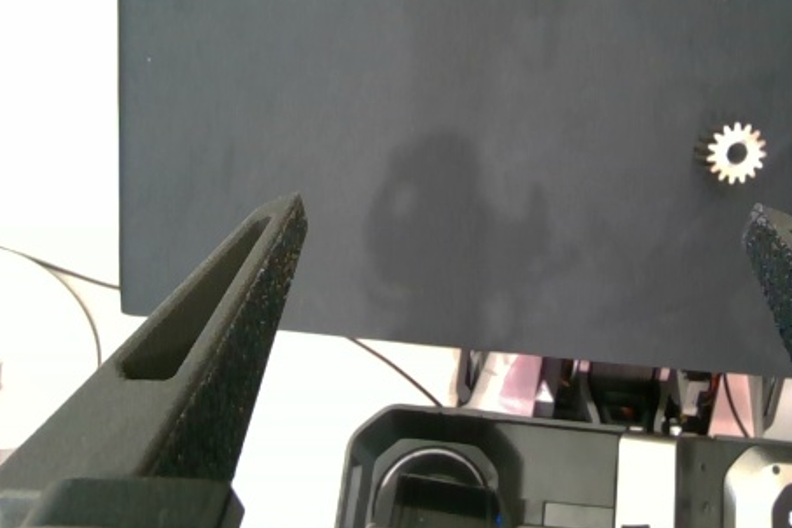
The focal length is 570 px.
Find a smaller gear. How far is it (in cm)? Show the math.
Pixel: (729, 151)
Opposite edges: (720, 131), (749, 178)
Apparent size = sqrt((749 - 720)^2 + (178 - 131)^2) = 55 px
Actual size ≈ 3.9 cm
Distance from the camera = focal length * actual size / apparent size = 570 * 3.9 / 55 = 40.4 cm
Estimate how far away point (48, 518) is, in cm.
5.8
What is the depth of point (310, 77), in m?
0.391
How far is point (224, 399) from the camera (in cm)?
8.4
